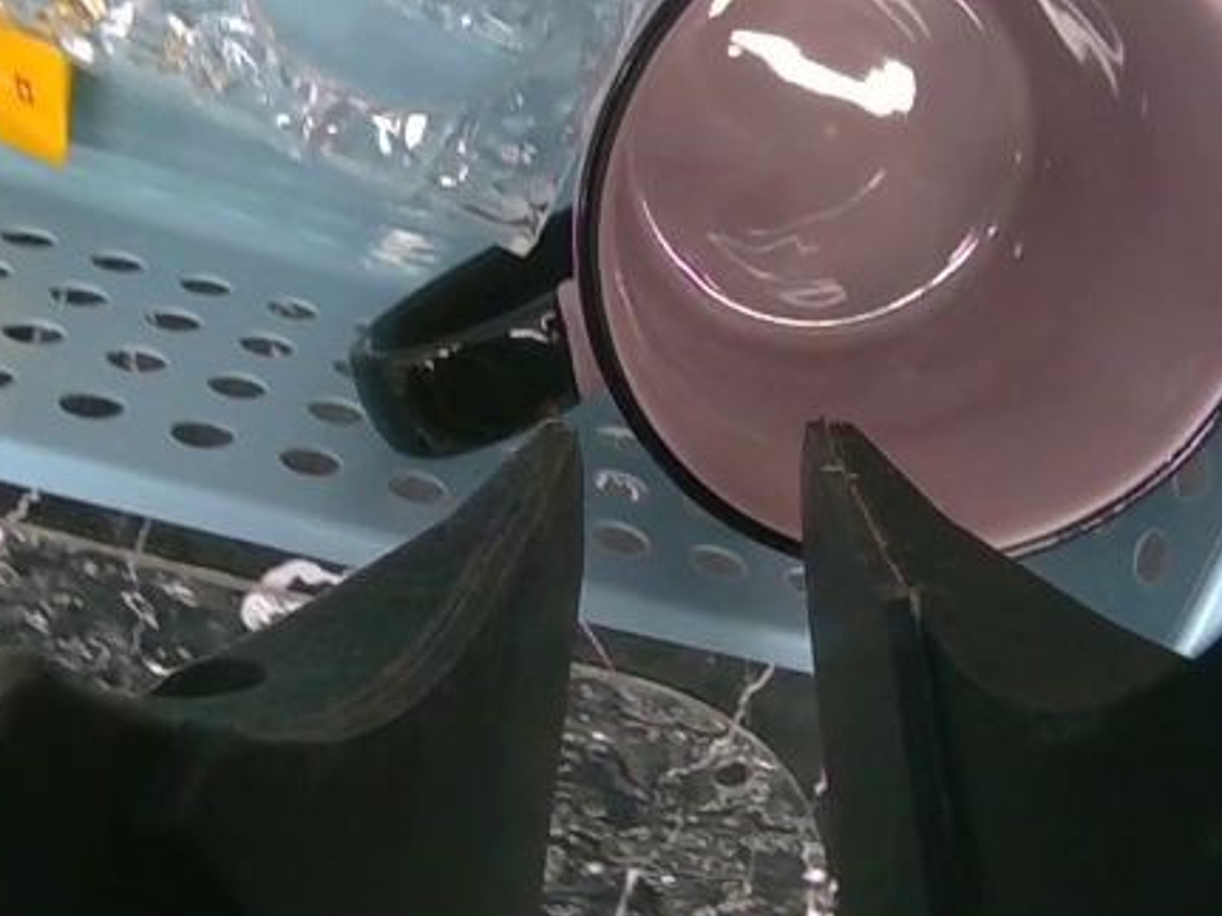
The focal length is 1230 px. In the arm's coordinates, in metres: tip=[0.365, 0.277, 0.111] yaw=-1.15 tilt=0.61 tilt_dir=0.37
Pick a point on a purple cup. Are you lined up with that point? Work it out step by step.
Purple cup: at (928, 228)
Going straight down, the gripper lands at: (643, 427)
Offset right in the image ≈ 0.043 m
Offset up in the image ≈ 0.016 m
Image right, in the arm's axes = (cos(yaw), sin(yaw)) = (cos(-1.15), sin(-1.15)) = (0.408, -0.913)
Image up, in the arm's axes = (-sin(yaw), cos(yaw)) = (0.913, 0.408)
Move = offset right · image right + offset up · image up = 0.043 · (0.408, -0.913) + 0.016 · (0.913, 0.408) = (0.032, -0.033) m
Goal = tip + move = (0.365, 0.277) + (0.032, -0.033) = (0.397, 0.244) m
Distance to move = √(0.032² + (-0.033)²) = 0.046 m
Lined up (within 0.02 m)? 0.046 ≥ 0.02, so no
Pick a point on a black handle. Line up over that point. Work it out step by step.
Black handle: at (460, 361)
Going straight down, the gripper lands at: (643, 427)
Offset right in the image ≈ -0.025 m
Offset up in the image ≈ 0.003 m
Image right, in the arm's axes = (cos(yaw), sin(yaw)) = (cos(-1.15), sin(-1.15)) = (0.408, -0.913)
Image up, in the arm's axes = (-sin(yaw), cos(yaw)) = (0.913, 0.408)
Move = offset right · image right + offset up · image up = -0.025 · (0.408, -0.913) + 0.003 · (0.913, 0.408) = (-0.007, 0.024) m
Goal = tip + move = (0.365, 0.277) + (-0.007, 0.024) = (0.358, 0.301) m
Distance to move = √((-0.007)² + 0.024²) = 0.025 m
Lined up before moving (within 0.02 m)? 0.025 ≥ 0.02, so no
